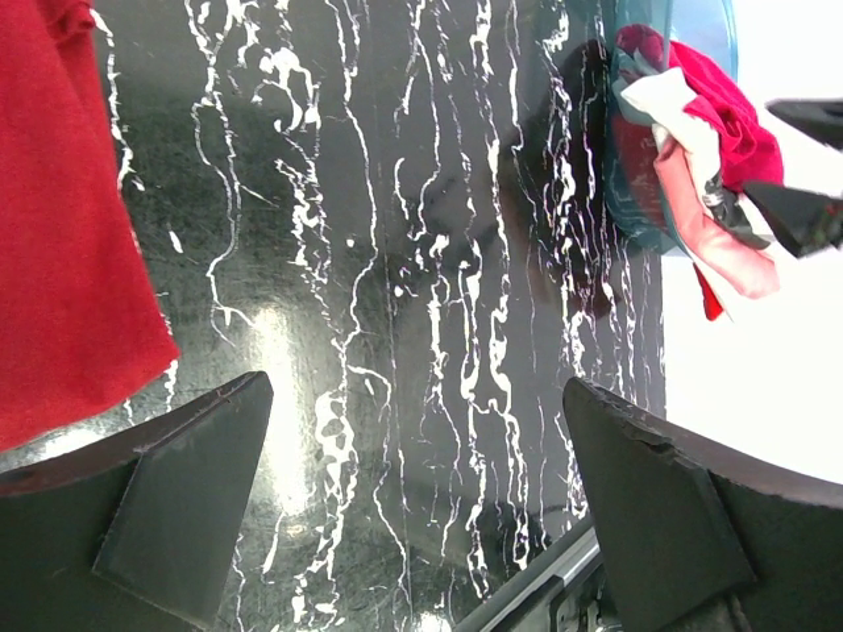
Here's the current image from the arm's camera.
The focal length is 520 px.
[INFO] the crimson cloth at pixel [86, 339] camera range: 0.18 metres
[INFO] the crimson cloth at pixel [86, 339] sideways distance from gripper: 0.12 metres to the left
